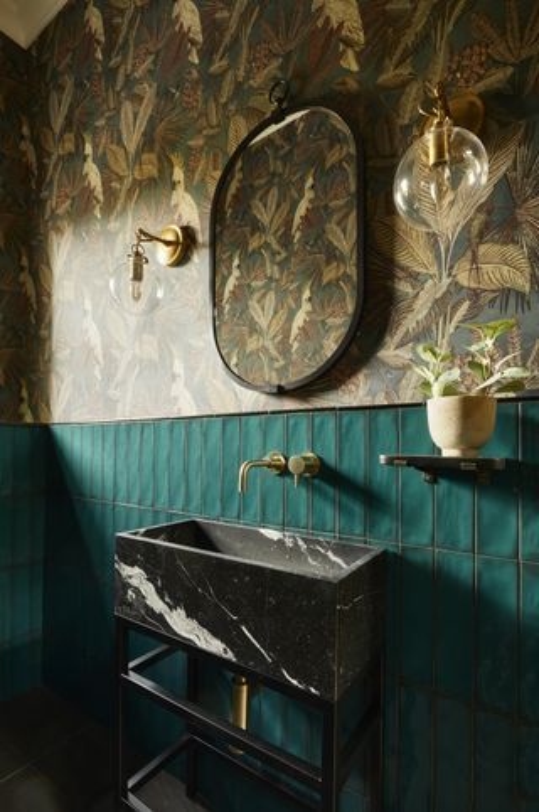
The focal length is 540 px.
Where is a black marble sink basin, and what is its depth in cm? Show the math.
Pixel: (258, 598)
Opposite edges: (117, 561), (379, 629)
Size in pixels = √((379 - 117)² + (629 - 561)²) = 271 px
Real size ≈ 50.2 cm
Depth = focal length · real size / size in pixels = 540 · 50.2 / 271 = 100.0 cm
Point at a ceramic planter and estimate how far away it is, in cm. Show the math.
Pixel: (460, 423)
Opposite edges: (430, 432), (494, 413)
Size in pixels = √((494 - 430)² + (432 - 413)²) = 67 px
Real size ≈ 11.4 cm
Depth = focal length · real size / size in pixels = 540 · 11.4 / 67 = 91.9 cm
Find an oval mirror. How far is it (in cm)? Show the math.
Pixel: (288, 251)
Opposite edges: (275, 389), (302, 110)
Size in pixels = √((302 - 275)² + (389 - 110)²) = 280 px
Real size ≈ 66.6 cm
Depth = focal length · real size / size in pixels = 540 · 66.6 / 280 = 128.4 cm
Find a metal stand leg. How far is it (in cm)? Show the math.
Pixel: (120, 711)
Opposite edges: (120, 620), (120, 807)
Size in pixels = 807 - 620 = 187 px
Real size ≈ 41.1 cm
Depth = focal length · real size / size in pixels = 540 · 41.1 / 187 = 118.7 cm
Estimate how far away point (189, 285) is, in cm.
150.3
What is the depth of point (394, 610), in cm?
107.2
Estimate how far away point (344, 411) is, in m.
1.16
